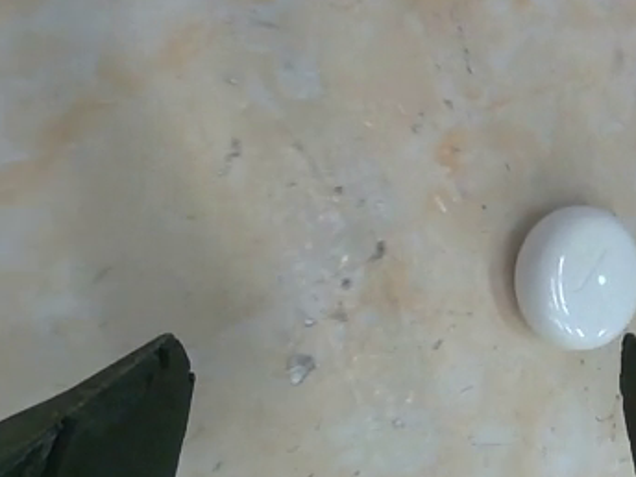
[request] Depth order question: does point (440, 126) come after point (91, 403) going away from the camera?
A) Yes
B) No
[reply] A) Yes
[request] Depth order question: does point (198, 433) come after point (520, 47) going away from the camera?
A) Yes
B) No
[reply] B) No
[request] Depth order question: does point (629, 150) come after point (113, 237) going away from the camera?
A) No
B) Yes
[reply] B) Yes
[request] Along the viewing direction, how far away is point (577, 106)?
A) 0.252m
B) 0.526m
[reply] A) 0.252m
